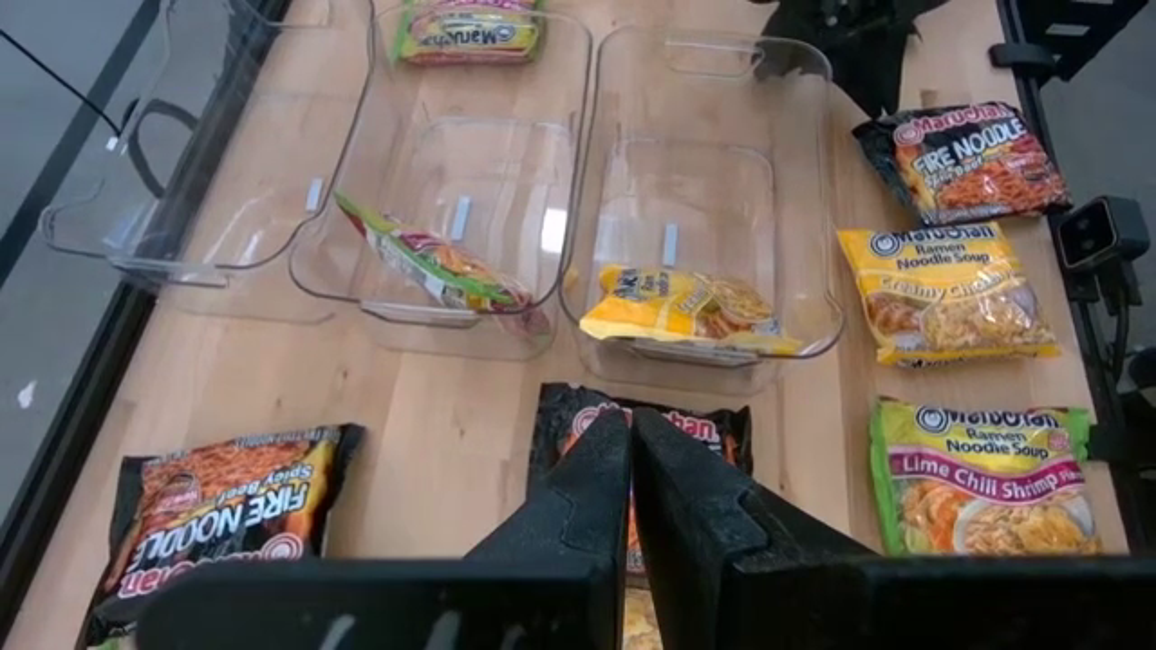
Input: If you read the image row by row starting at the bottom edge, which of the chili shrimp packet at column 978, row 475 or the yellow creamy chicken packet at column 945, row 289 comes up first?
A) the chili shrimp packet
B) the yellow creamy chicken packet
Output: A
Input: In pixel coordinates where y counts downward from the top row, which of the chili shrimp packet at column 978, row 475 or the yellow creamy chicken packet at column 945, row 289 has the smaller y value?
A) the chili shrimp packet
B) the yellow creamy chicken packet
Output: B
